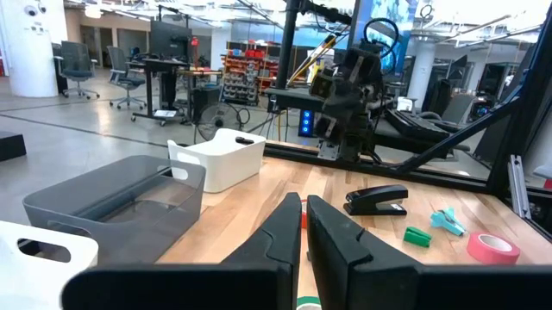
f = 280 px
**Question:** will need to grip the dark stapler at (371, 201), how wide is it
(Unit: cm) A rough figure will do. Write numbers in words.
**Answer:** five centimetres

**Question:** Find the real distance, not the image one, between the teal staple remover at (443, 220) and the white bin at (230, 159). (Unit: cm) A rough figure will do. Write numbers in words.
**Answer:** forty-three centimetres

